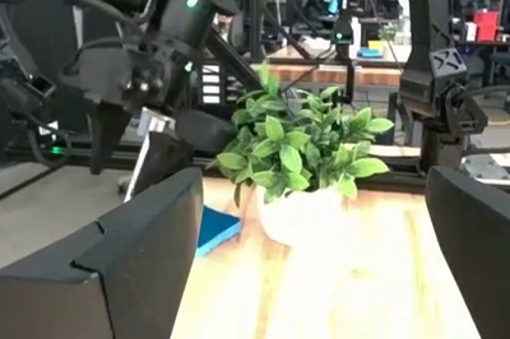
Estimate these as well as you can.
Give me the in-plane correction for aiming the gripper at the blue sponge located at (219, 228).
a: left by 0.077 meters, down by 0.198 meters
b: right by 0.077 meters, down by 0.198 meters
c: left by 0.077 meters, up by 0.198 meters
d: right by 0.077 meters, up by 0.198 meters
Answer: a: left by 0.077 meters, down by 0.198 meters
Measured only along the gripper's pointing direction, how far away from the fingertips is the blue sponge located at (219, 228)?
a: 0.258 meters
b: 0.391 meters
Answer: a: 0.258 meters
